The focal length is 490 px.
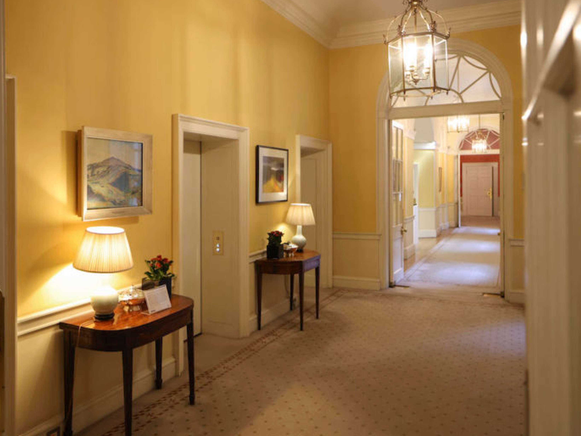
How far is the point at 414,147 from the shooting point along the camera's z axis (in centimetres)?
1505

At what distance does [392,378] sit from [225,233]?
2.24 m

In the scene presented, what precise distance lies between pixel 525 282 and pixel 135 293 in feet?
9.18

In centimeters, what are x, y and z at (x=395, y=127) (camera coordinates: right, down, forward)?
(174, -152, 818)

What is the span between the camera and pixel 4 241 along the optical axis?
1496 millimetres

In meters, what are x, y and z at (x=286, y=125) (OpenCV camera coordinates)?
(-0.06, -1.21, 6.34)

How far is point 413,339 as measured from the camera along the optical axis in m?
5.38

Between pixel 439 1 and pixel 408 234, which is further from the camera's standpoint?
pixel 408 234

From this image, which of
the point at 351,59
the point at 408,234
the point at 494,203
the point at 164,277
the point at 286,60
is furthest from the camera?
the point at 494,203

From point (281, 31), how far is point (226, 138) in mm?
2000

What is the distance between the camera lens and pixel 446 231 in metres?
17.0

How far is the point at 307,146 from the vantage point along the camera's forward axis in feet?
22.9

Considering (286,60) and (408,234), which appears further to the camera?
(408,234)

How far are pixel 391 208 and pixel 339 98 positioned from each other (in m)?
1.93

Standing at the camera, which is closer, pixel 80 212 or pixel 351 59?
pixel 80 212

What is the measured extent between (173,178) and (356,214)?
4.07m

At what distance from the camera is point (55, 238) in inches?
124

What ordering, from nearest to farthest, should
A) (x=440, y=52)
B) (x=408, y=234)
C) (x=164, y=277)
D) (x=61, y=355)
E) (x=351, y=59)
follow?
1. (x=61, y=355)
2. (x=164, y=277)
3. (x=440, y=52)
4. (x=351, y=59)
5. (x=408, y=234)

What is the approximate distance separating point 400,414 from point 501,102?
15.9 ft

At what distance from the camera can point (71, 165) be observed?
3.22 metres

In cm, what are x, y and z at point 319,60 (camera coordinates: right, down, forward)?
(43, -239, 738)

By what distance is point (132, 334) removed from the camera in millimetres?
3099

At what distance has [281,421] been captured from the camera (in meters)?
3.53
